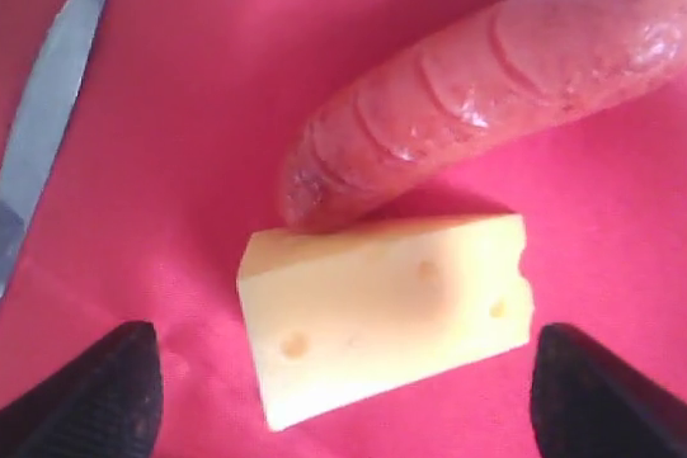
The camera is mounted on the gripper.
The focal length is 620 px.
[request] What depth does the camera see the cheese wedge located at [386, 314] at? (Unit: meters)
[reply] 0.135 m.
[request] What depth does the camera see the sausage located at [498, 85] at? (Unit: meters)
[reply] 0.124 m.
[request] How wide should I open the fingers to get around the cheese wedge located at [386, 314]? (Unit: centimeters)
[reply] Best guess: 3.5 cm.
